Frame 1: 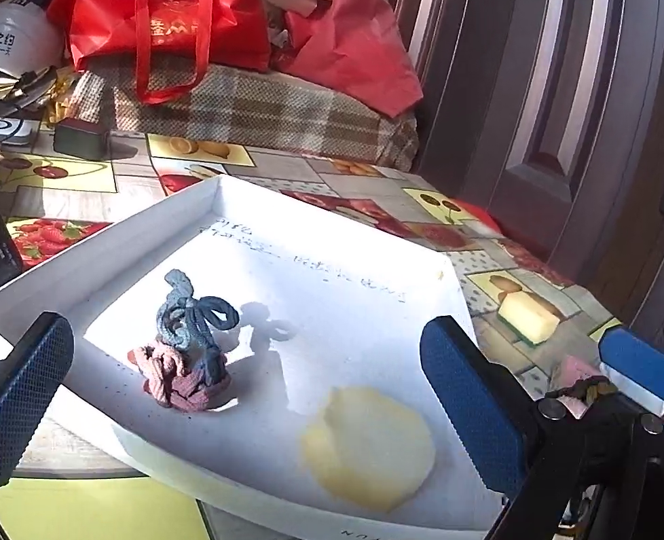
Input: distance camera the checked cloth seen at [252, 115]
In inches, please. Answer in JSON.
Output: {"value_in": 29.6}
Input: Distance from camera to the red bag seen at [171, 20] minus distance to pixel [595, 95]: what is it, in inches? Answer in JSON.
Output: {"value_in": -6.7}
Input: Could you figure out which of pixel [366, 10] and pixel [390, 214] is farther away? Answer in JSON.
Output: {"value": "pixel [366, 10]"}
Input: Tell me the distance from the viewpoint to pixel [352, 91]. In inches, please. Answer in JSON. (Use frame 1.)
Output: {"value_in": 31.6}
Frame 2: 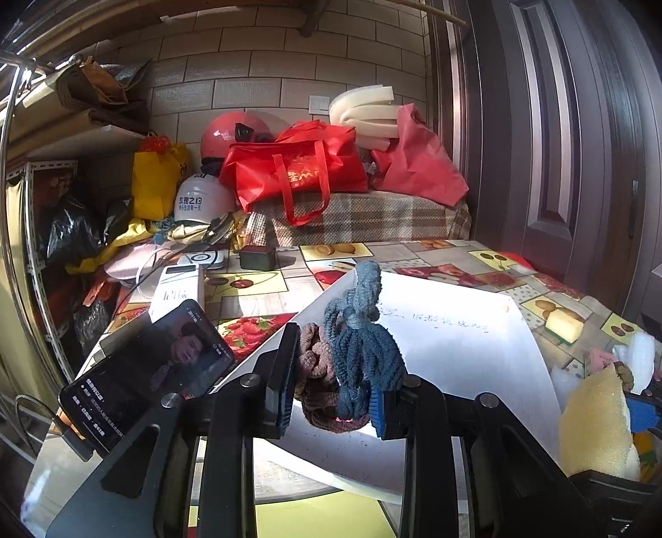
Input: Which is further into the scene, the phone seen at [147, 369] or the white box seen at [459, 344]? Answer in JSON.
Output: {"value": "white box"}
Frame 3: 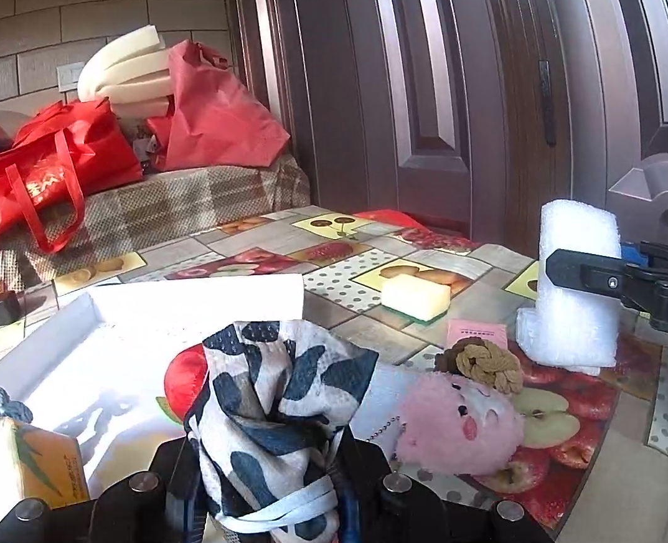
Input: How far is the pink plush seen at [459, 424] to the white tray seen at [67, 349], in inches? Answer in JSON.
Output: {"value_in": 14.1}
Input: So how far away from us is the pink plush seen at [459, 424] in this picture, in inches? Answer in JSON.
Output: {"value_in": 6.8}
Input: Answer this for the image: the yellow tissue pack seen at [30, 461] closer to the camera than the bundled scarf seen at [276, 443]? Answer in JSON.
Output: {"value": false}
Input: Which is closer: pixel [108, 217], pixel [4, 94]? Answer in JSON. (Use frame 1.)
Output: {"value": "pixel [108, 217]"}
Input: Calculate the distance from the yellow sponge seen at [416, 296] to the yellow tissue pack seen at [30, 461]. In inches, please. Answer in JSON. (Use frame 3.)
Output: {"value_in": 13.0}
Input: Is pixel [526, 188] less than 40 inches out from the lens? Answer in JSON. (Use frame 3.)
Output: {"value": true}
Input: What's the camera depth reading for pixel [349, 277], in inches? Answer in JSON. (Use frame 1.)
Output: {"value_in": 15.3}
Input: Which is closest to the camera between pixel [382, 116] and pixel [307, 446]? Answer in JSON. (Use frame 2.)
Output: {"value": "pixel [307, 446]"}
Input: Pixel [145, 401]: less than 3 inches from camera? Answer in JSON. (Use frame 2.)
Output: {"value": false}
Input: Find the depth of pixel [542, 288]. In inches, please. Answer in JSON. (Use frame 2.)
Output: {"value_in": 17.1}
